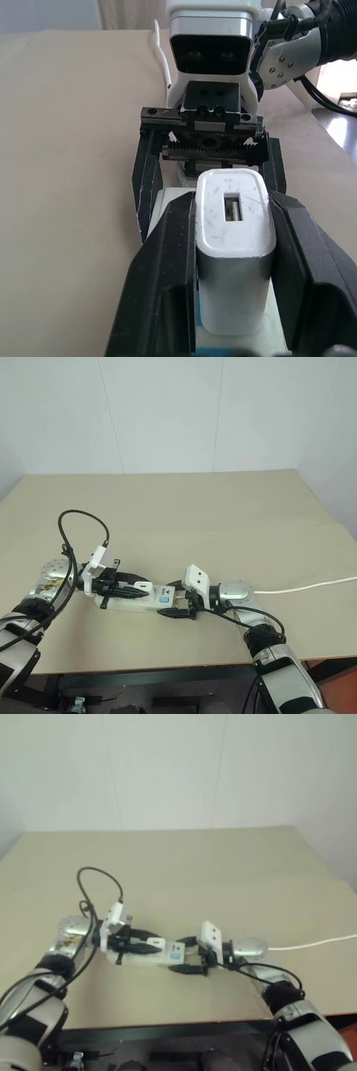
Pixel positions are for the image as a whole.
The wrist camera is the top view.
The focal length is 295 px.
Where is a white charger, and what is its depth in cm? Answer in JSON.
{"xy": [233, 253], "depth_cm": 7.6}
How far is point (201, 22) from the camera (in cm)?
13.6
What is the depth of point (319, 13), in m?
0.242
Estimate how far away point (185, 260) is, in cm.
6.6
